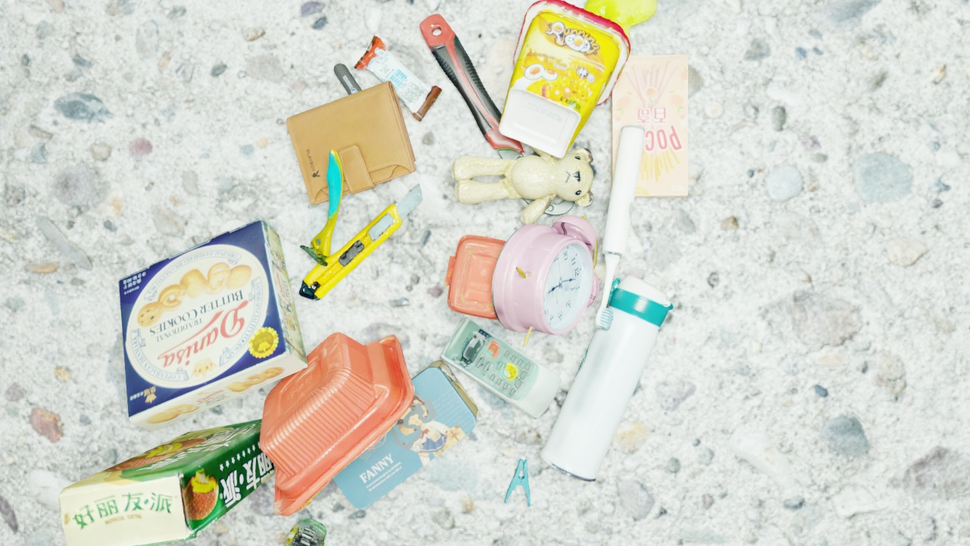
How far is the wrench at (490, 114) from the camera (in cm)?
79.1
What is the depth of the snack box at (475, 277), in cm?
76.3
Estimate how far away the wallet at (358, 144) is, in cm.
78.2
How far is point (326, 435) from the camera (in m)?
0.69
